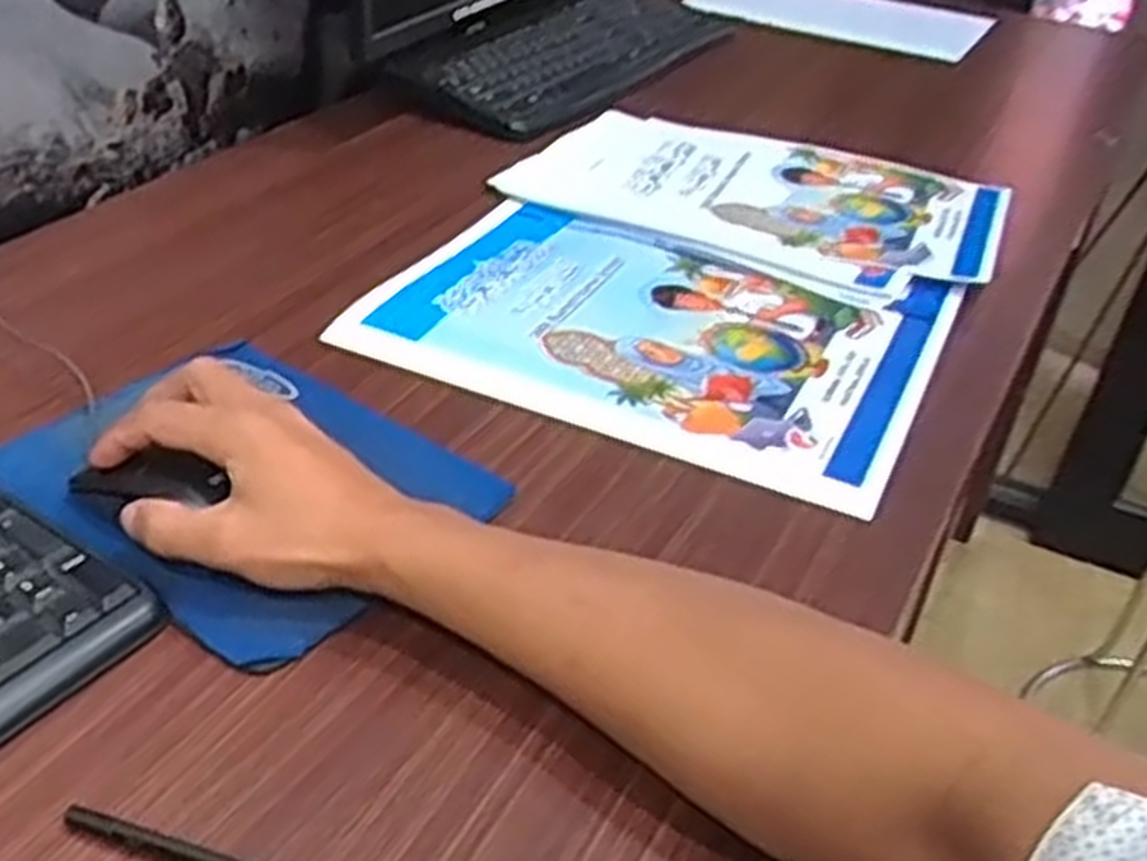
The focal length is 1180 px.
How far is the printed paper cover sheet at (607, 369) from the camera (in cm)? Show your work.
Edge pixels: (341, 311), (886, 491)
Physical size ≈ 35.8 cm
Size in pixels = √((886 − 341)² + (491 − 311)²) = 574 px
Distance from the camera = focal length × physical size ÷ size in pixels = 1180 × 35.8 ÷ 574 = 73.6 cm
